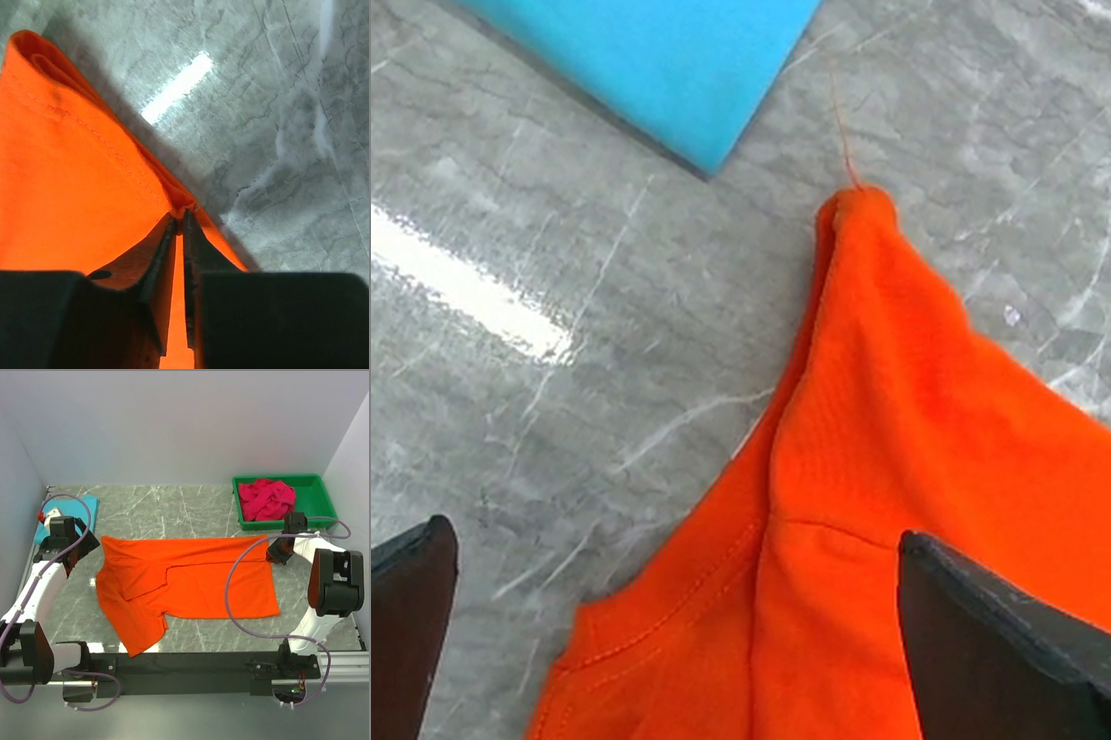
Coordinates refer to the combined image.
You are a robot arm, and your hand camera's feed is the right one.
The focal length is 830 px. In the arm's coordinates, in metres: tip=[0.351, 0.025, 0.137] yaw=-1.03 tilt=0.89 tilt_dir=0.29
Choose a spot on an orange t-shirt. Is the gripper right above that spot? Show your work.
Orange t-shirt: pixel (840, 665)
Spot straight below the gripper: (579, 493)
Error right in the picture ~ 0.090 m
Error up in the picture ~ -0.060 m
Picture right, in the arm's axes = (cos(yaw), sin(yaw)) = (cos(-1.03), sin(-1.03)) = (0.515, -0.857)
Picture up, in the arm's axes = (-sin(yaw), cos(yaw)) = (0.857, 0.515)
Move = error right * picture right + error up * picture up = 0.090 * (0.515, -0.857) + (-0.060) * (0.857, 0.515) = (-0.005, -0.108) m
Target = tip + move = (0.351, 0.025) + (-0.005, -0.108) = (0.346, -0.083) m
Distance to move = sqrt((-0.005)**2 + (-0.108)**2) = 0.108 m
Lined up (within 0.02 m)? 0.108 >= 0.02, so no
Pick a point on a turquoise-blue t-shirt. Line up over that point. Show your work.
Turquoise-blue t-shirt: pixel (647, 24)
Spot straight below the gripper: (579, 493)
Error right in the picture ~ 0.015 m
Error up in the picture ~ 0.142 m
Picture right, in the arm's axes = (cos(yaw), sin(yaw)) = (cos(-1.03), sin(-1.03)) = (0.515, -0.857)
Picture up, in the arm's axes = (-sin(yaw), cos(yaw)) = (0.857, 0.515)
Move = error right * picture right + error up * picture up = 0.015 * (0.515, -0.857) + 0.142 * (0.857, 0.515) = (0.129, 0.060) m
Target = tip + move = (0.351, 0.025) + (0.129, 0.060) = (0.480, 0.085) m
Distance to move = sqrt(0.129**2 + 0.060**2) = 0.142 m
Lined up to begin with (within 0.02 m)? 0.142 >= 0.02, so no
